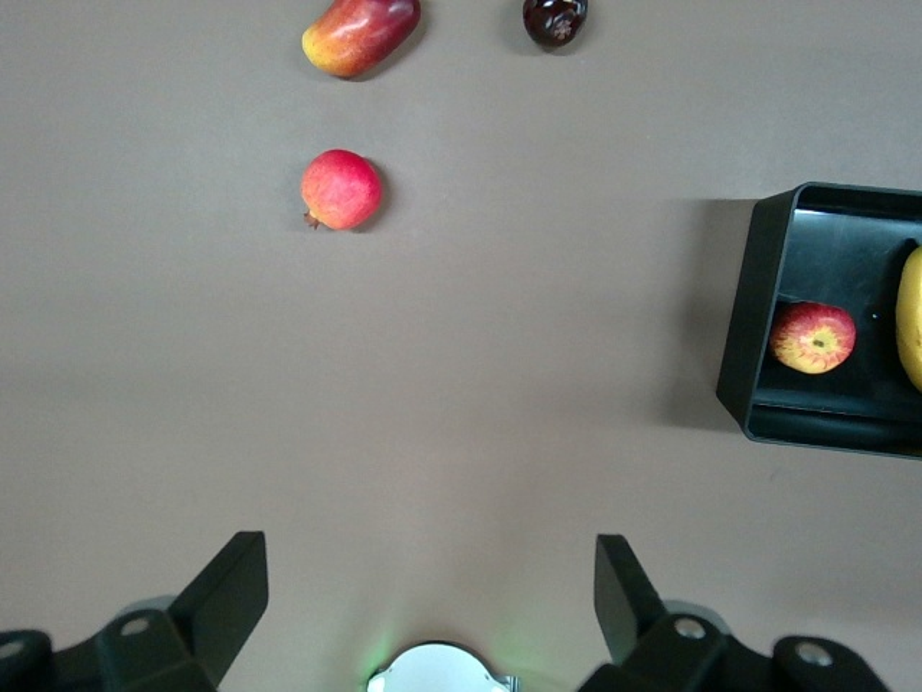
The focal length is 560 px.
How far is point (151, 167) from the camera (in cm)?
61.8
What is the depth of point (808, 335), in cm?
54.8
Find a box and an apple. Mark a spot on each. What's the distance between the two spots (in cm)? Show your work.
Box: pixel (830, 244), depth ≈ 58.9 cm
Apple: pixel (811, 338), depth ≈ 54.8 cm
Offset in the image plane ≈ 11.1 cm
Depth offset = 58.9 − 54.8 = 4.1 cm
Distance = √(offset in the image plane² + depth offset²) = √(11.1² + 4.1²) = 11.8 cm
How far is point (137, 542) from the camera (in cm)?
72.7
